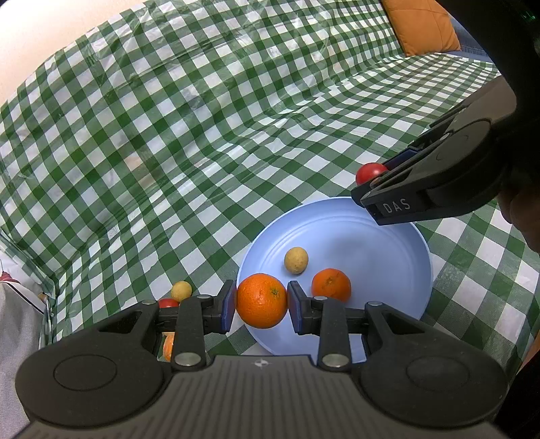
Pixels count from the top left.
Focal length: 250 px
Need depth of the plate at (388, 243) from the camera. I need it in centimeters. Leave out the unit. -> 25.6
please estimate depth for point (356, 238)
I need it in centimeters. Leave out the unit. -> 27.9
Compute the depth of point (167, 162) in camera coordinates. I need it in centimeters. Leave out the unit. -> 52.5
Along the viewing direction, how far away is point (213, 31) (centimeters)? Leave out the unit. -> 46.3
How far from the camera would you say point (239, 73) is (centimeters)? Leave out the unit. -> 52.7
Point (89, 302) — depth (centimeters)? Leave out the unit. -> 35.3
